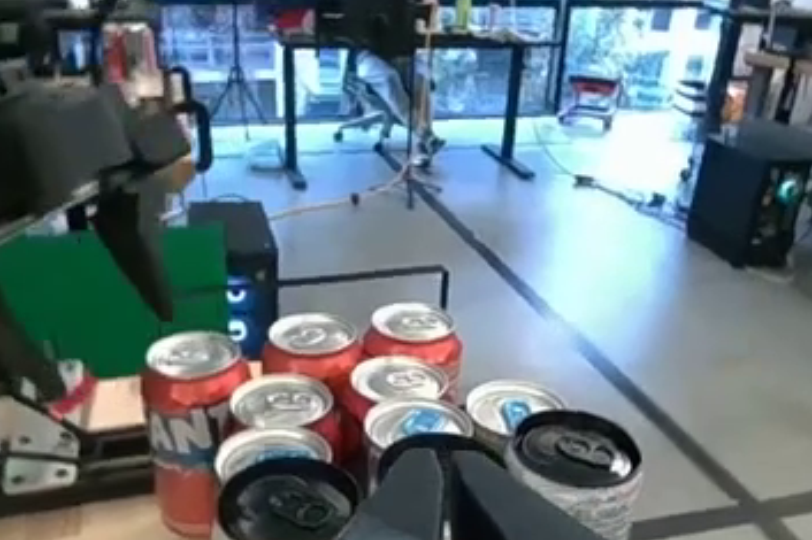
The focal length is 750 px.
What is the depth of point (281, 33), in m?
3.810
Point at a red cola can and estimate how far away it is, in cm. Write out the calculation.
Position in the image: (284, 400)
Edge pixels: (234, 393), (339, 420)
Size in the image = sqrt((339 - 234)^2 + (420 - 393)^2) = 108 px
Actual size ≈ 5.9 cm
Depth = focal length * actual size / size in the image = 750 * 5.9 / 108 = 41.0 cm
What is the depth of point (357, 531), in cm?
7.8
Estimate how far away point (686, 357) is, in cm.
255.4
